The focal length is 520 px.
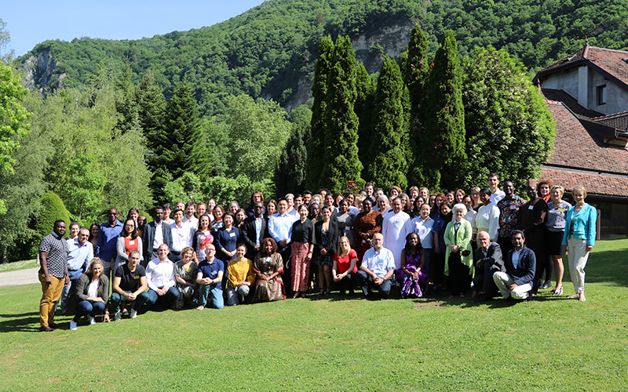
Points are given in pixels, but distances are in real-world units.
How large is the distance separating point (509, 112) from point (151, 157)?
114 ft

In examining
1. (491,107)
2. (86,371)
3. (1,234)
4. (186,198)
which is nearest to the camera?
(86,371)

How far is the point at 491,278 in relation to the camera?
9219mm

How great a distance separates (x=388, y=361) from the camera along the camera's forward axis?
6.64 meters

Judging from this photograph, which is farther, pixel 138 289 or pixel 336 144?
pixel 336 144

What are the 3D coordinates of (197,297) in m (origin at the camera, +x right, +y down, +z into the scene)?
(-2.39, 2.09, 10.77)

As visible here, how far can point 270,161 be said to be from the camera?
5081 cm

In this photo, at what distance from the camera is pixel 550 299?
9.02 metres

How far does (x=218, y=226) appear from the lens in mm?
11305

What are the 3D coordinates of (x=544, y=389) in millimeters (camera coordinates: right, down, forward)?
(2449, 2057, 5578)

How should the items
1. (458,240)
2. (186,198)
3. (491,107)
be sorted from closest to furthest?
(458,240)
(491,107)
(186,198)

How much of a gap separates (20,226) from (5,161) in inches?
158

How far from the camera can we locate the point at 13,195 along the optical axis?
1150 inches

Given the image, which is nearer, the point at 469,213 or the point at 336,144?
the point at 469,213

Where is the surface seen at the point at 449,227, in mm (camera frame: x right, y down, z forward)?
(2574, 604, 9977)

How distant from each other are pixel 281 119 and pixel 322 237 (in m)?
48.8

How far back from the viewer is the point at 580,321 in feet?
25.5

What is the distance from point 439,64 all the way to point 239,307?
1484cm

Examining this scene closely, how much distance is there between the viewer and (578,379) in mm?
5809

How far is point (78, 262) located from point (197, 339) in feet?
11.4

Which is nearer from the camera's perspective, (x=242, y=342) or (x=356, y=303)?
(x=242, y=342)

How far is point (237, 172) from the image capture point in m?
51.7

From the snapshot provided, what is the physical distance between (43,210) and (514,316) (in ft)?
94.9
